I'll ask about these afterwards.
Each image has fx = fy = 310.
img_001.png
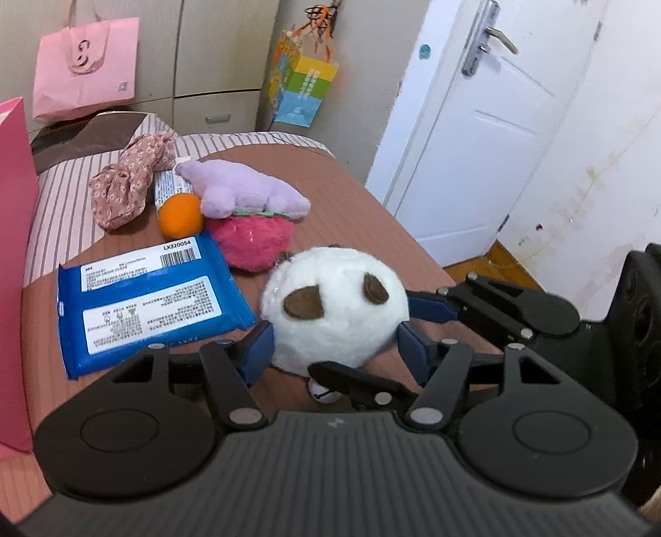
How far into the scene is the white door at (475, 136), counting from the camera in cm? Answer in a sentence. That's 79.1 centimeters.
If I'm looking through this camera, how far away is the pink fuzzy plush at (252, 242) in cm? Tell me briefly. Close to 20.4 centimeters.
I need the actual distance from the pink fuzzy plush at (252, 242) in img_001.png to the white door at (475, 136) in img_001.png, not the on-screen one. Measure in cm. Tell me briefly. Roughly 82.4 centimeters in a straight line.
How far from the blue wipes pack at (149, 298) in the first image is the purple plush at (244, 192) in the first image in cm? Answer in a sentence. They're about 9.9 centimeters apart.
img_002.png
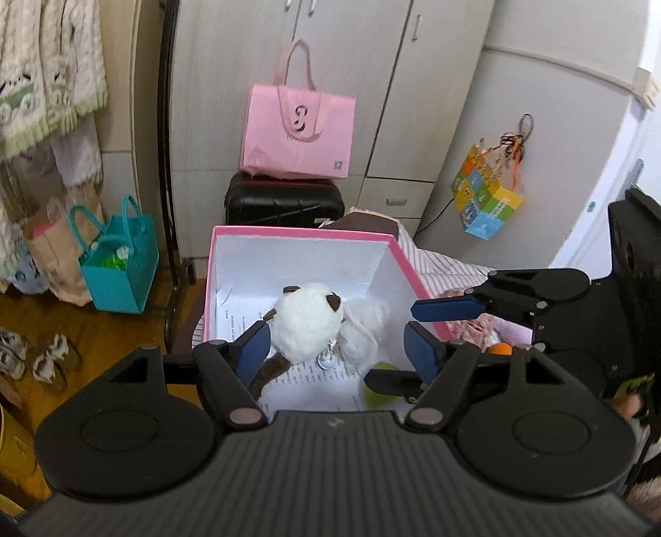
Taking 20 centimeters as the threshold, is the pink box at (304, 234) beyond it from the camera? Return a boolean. true
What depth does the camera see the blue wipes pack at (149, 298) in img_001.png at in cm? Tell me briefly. About 16.7 centimeters from the camera.
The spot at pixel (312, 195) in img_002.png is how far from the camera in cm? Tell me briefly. 89.7 centimeters, roughly.
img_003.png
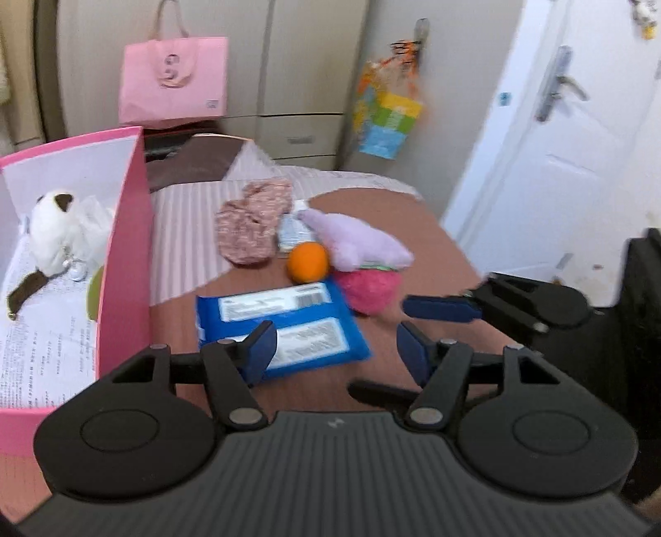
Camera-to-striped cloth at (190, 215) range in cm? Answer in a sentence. The depth is 33.5 centimeters.
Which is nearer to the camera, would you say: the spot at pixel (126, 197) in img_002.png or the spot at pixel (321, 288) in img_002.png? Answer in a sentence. That would be the spot at pixel (321, 288) in img_002.png.
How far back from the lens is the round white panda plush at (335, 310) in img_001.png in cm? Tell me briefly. Maybe 13.8 centimeters.
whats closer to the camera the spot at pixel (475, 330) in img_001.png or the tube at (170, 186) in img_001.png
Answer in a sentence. That would be the spot at pixel (475, 330) in img_001.png.
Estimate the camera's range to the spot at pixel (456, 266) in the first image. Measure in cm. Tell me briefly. 136.1 centimeters.
